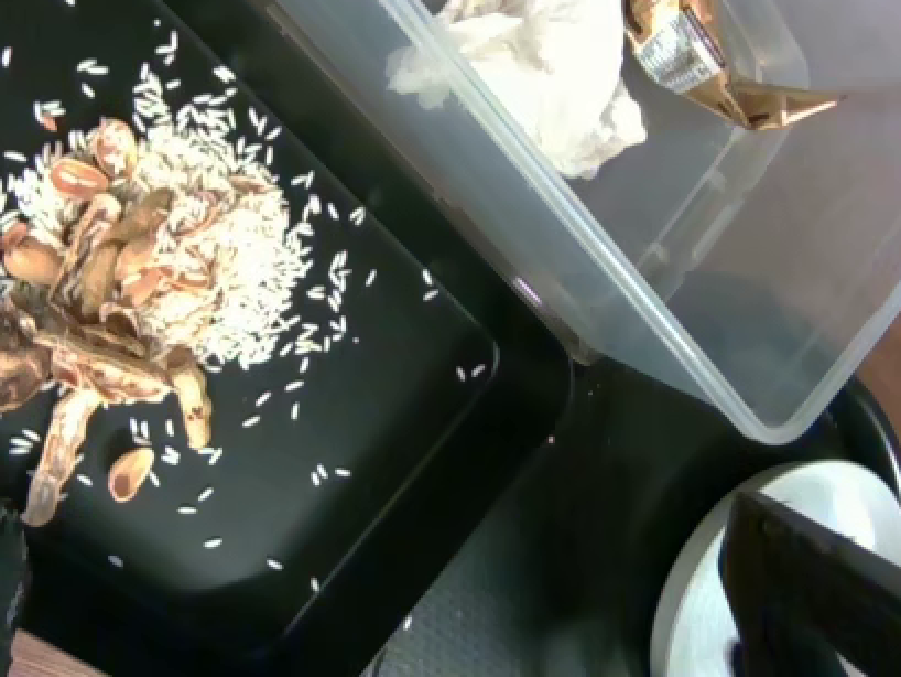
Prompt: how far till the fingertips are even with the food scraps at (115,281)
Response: 5.5 inches

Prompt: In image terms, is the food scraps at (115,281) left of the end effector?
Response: yes

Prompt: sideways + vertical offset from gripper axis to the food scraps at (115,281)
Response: 3.4 inches left, 1.2 inches down

